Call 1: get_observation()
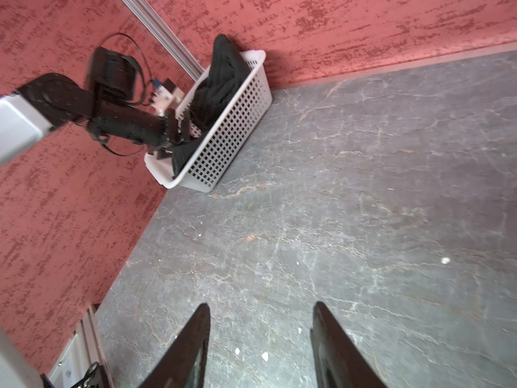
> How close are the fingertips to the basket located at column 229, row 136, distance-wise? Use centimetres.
43.8
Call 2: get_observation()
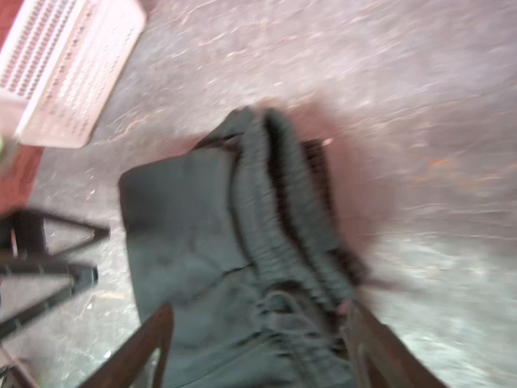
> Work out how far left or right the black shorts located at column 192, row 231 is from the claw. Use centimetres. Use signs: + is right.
-6.1
